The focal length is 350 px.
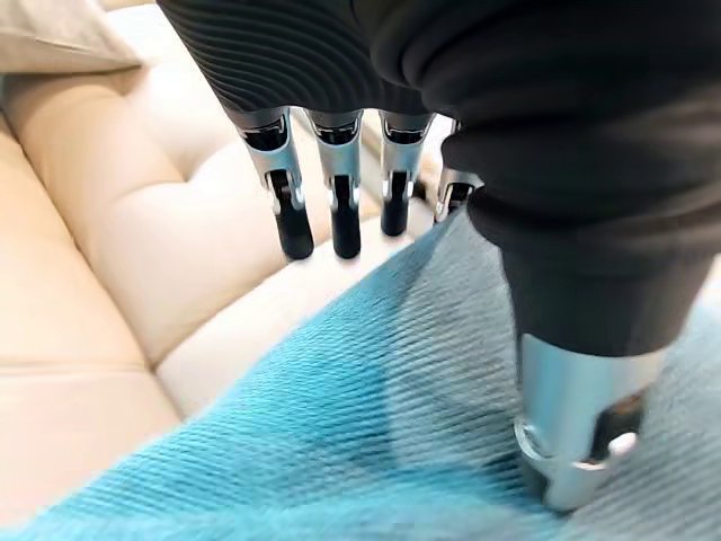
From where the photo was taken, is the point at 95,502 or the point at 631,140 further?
the point at 95,502

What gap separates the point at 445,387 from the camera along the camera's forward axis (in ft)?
0.323

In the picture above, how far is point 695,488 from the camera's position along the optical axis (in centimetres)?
7.0

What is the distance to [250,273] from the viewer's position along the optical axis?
1.294ft

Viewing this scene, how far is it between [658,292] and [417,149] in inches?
4.41

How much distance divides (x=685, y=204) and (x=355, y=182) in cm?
13.4

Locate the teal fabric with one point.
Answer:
(371, 428)

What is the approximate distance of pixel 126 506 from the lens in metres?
0.079

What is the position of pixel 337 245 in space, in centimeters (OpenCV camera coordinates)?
(-1.6, -2.5, 19.1)

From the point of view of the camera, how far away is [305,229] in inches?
6.65

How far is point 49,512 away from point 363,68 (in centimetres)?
12.5

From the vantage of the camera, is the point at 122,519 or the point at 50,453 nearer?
the point at 122,519

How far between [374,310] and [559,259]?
68 millimetres

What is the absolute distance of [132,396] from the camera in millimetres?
323

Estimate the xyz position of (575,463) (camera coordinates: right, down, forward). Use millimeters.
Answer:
(43, 36, 72)

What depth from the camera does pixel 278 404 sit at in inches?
3.68

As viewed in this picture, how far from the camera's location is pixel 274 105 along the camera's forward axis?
0.320 ft
